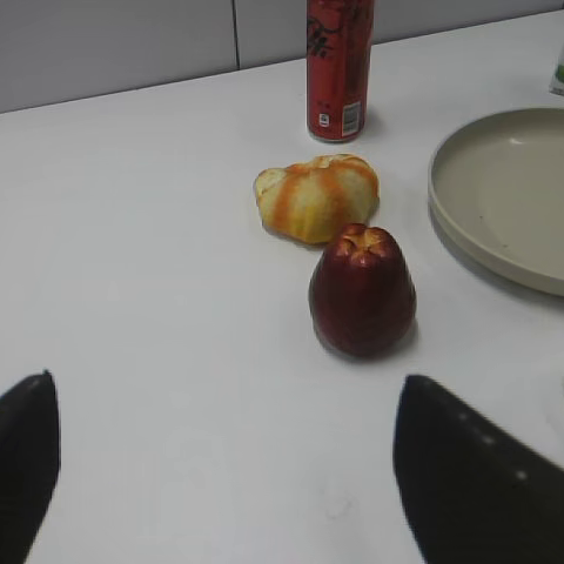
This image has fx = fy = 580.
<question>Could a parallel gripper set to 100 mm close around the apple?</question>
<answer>yes</answer>
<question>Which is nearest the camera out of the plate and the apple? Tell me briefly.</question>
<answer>The apple is closest.</answer>
